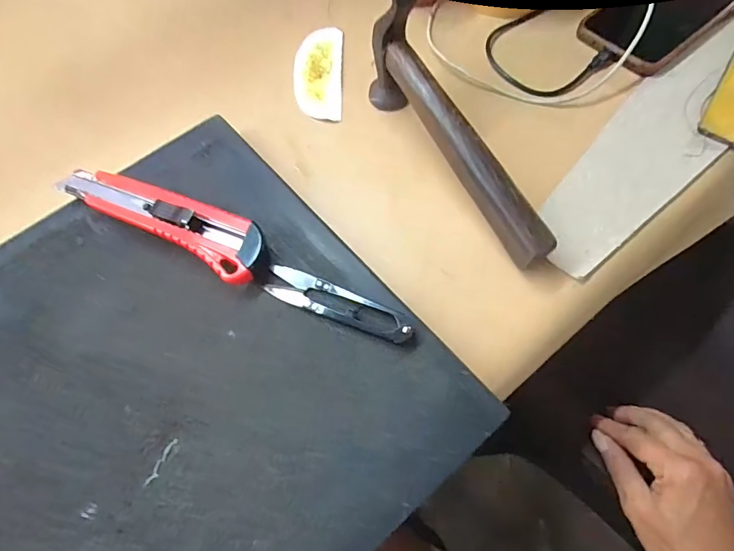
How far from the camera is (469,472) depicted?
3.356ft

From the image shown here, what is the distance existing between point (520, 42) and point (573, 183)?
0.474ft

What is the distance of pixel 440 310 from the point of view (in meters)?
0.297

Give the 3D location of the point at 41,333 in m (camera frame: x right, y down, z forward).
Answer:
(-0.203, 0.036, 0.290)

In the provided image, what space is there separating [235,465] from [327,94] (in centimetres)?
28.9

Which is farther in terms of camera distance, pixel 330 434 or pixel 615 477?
pixel 615 477

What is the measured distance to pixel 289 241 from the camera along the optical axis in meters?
0.302

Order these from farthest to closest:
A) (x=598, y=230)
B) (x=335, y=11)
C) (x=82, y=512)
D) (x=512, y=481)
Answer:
(x=512, y=481), (x=335, y=11), (x=598, y=230), (x=82, y=512)

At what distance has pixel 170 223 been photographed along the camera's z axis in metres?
0.292

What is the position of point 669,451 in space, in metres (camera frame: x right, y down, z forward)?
(0.202, 0.118, 0.311)

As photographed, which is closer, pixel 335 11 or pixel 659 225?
pixel 659 225

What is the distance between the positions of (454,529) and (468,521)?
3.5 cm

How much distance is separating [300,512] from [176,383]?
0.329 feet

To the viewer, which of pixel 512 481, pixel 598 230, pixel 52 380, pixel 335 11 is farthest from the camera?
pixel 512 481

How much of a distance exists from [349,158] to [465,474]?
87.2 cm

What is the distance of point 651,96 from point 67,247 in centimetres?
44.4

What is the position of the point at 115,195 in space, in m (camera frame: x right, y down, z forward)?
(-0.163, -0.052, 0.302)

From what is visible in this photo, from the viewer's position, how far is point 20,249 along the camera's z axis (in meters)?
0.305

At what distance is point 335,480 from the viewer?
24.3 centimetres

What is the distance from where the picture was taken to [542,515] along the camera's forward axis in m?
1.010

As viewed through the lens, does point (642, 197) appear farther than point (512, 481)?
No

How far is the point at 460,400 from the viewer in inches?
9.94

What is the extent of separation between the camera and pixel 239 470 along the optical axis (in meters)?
0.247
